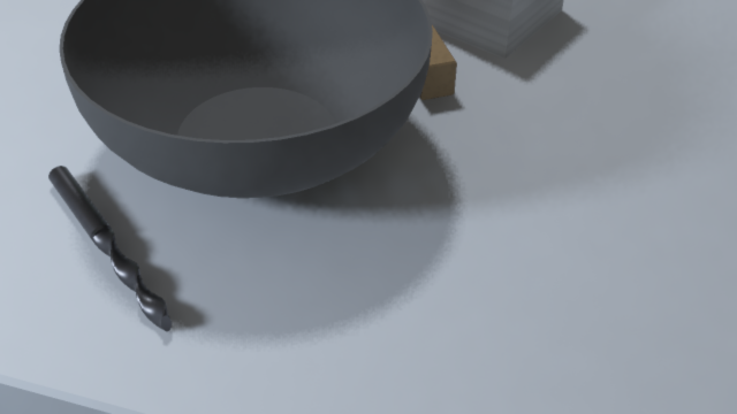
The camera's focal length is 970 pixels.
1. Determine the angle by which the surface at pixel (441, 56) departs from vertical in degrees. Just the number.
89
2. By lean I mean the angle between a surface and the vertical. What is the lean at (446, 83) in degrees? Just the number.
0
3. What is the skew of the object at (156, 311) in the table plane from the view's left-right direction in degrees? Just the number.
55
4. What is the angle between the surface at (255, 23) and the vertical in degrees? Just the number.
41
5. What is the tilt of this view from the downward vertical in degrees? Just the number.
47
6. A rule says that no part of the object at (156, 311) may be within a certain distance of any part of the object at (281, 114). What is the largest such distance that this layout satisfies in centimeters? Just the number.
2.2
